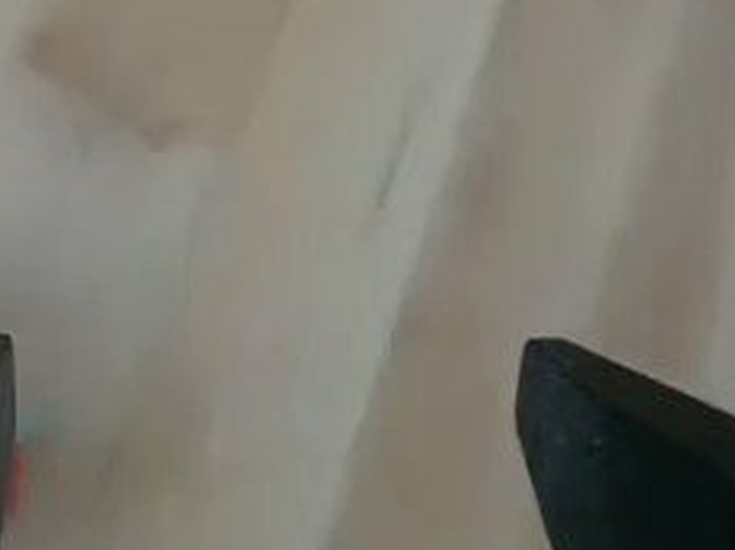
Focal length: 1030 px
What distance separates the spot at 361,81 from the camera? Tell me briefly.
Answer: The spot at 361,81 appears at a camera distance of 8.5 in.
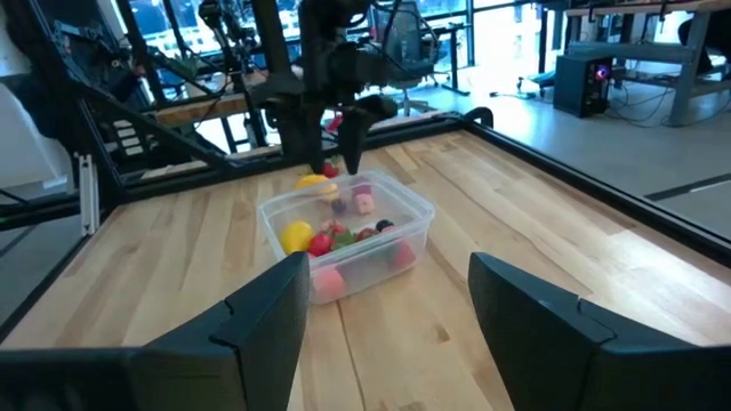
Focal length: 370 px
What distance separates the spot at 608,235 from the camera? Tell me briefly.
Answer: The spot at 608,235 appears at a camera distance of 16.2 in.
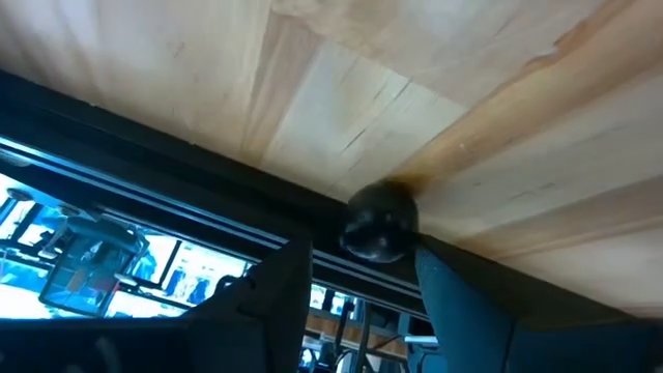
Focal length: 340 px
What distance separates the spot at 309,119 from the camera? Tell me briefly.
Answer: The spot at 309,119 appears at a camera distance of 3.4 in.
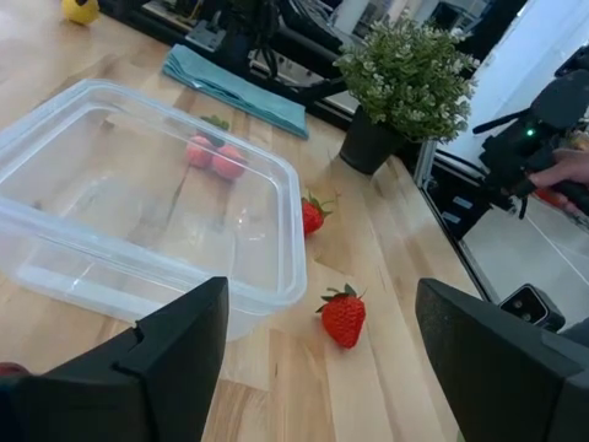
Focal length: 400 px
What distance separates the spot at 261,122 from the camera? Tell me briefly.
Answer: The spot at 261,122 appears at a camera distance of 22.9 in.
